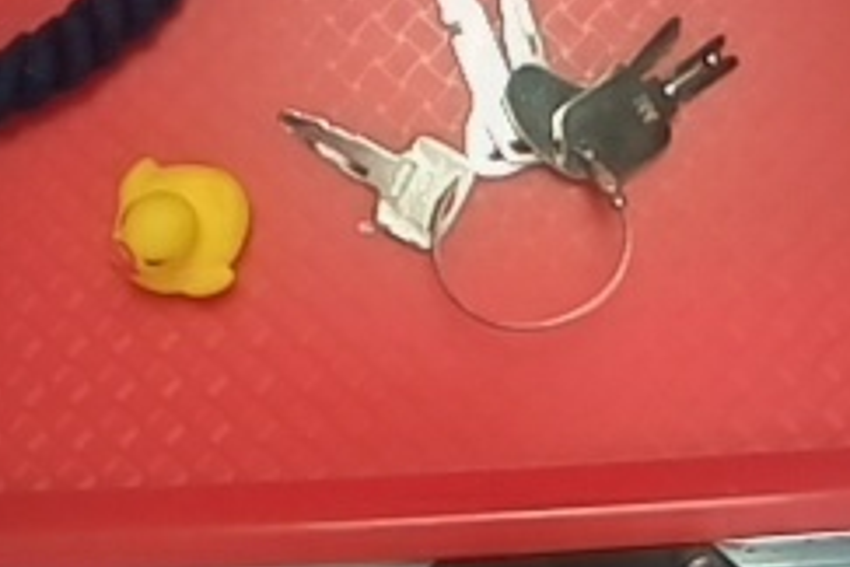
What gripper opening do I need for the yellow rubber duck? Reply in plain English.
Approximately 29 mm.

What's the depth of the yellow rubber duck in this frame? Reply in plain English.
Roughly 260 mm from the viewpoint.

